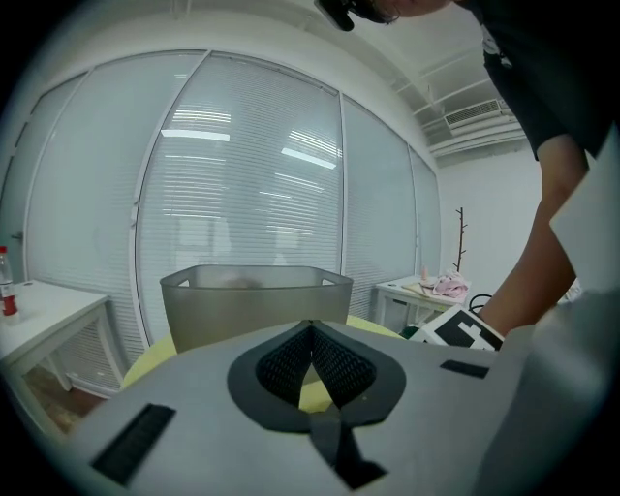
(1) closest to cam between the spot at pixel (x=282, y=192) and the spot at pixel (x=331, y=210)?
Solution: spot at pixel (x=282, y=192)
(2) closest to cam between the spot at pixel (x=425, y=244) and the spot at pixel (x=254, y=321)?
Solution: spot at pixel (x=254, y=321)
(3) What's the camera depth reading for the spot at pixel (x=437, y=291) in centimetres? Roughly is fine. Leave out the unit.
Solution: 75
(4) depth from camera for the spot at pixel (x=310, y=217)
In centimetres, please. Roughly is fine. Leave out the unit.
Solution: 79
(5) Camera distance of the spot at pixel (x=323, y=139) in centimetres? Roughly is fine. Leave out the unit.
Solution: 81
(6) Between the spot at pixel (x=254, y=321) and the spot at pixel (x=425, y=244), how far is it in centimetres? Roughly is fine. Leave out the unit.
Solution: 197
